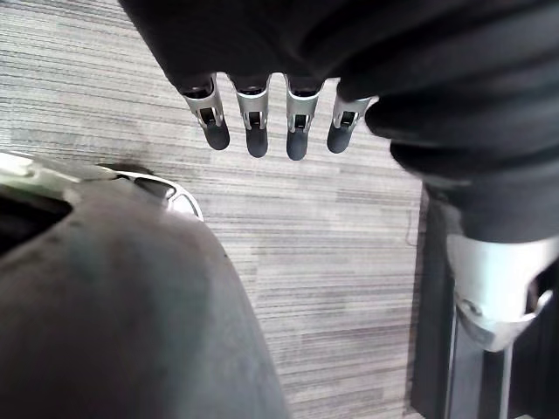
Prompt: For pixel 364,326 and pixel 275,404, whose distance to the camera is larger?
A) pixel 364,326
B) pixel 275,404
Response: A)

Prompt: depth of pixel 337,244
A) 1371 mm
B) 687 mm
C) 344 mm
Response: B)

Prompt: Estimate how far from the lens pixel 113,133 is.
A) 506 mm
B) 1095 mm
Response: A)

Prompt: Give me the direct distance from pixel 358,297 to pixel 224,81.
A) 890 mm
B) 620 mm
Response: B)

